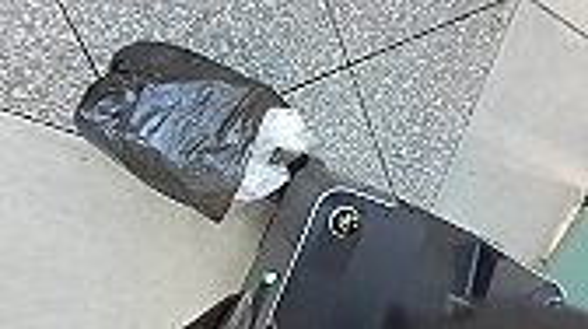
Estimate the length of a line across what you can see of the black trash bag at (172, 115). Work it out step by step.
Physical size ≈ 27.3 cm
Edges: (104, 77), (247, 158)
Apparent size = √((247 - 104)² + (158 - 77)²) = 164 px
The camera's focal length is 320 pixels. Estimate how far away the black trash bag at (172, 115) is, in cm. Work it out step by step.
Distance from the camera = focal length × physical size / apparent size = 320 × 27.3 / 164 = 53.3 cm
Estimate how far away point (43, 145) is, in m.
0.672
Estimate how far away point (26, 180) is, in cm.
67.1
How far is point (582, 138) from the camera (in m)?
1.043
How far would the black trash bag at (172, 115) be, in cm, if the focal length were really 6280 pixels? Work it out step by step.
Distance from the camera = focal length × physical size / apparent size = 6280 × 27.3 / 164 = 1045.4 cm
